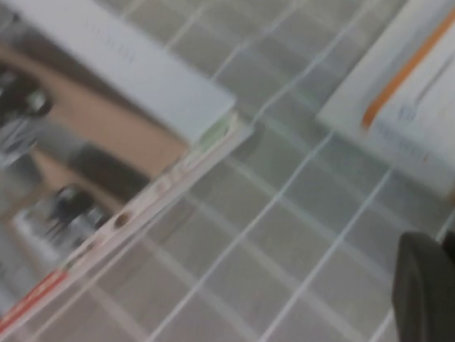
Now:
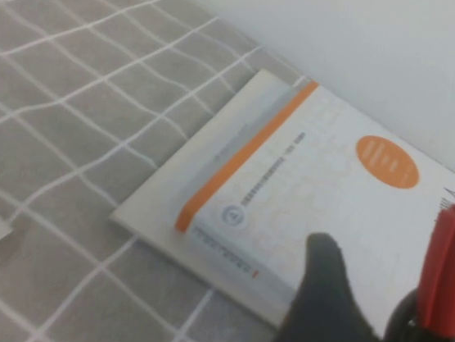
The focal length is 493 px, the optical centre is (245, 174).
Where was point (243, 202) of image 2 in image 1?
[416, 101]
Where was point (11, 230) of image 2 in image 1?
[253, 130]
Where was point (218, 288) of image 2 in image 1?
[396, 168]
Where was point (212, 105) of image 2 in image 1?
[386, 15]
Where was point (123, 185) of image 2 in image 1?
[319, 94]
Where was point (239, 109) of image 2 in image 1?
[412, 14]
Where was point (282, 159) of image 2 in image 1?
[452, 58]
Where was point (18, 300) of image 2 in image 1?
[263, 177]
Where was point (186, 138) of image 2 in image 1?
[366, 48]
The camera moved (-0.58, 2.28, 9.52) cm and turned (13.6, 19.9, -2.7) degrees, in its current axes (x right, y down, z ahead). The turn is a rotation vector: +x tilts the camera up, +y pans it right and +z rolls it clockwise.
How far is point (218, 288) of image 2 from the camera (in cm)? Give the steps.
In image 1: (396, 168)
Lens distortion: small
Without the rotation = (396, 168) rotated by (-13.6, -19.9, 2.7) degrees = (218, 289)
Disparity in y = 289 - 288 = 1 px, too small to triangulate
Depth ≈ 25.2 cm
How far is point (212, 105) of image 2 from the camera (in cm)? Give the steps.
In image 1: (386, 15)
Lens distortion: small
Without the rotation = (386, 15) rotated by (-13.6, -19.9, 2.7) degrees = (212, 144)
Disparity in y = 144 - 105 = 39 px
Pixels from centre = 144 - 174 = -30 px
Depth = (focal length * move down - pixels from centre * move ahead) / disparity = (493 * 2.28 - (-30) * 9.52) / 39 = (1124.04 - (-285.6)) / 39 = 1409.64 / 39 = 36.1 cm
